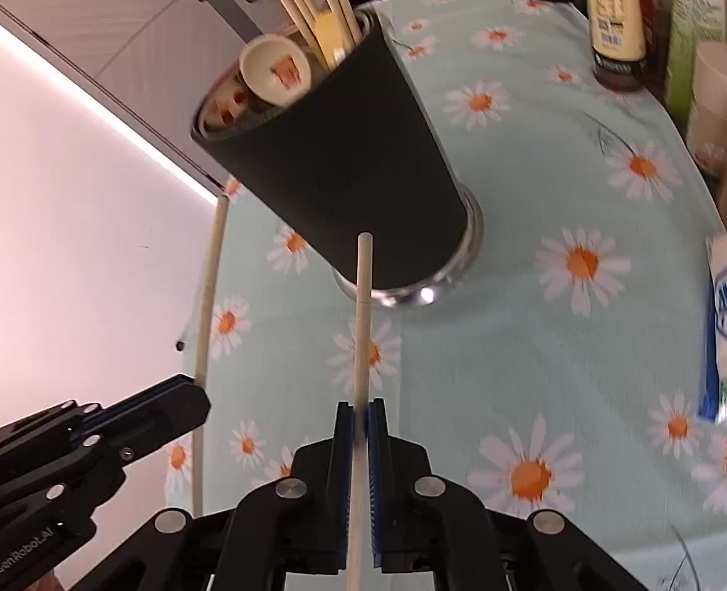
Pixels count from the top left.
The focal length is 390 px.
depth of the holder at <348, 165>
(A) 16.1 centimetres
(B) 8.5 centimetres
(A)
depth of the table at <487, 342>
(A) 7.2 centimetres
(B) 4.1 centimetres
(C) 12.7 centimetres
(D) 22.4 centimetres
(D)
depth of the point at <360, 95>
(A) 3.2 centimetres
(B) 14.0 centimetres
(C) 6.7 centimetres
(B)
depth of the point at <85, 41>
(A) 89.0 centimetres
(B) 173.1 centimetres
(A)
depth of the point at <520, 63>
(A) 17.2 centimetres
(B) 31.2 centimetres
(B)
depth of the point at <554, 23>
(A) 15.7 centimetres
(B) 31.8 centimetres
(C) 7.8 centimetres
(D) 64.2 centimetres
(B)
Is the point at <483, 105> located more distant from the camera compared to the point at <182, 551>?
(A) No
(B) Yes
(B)
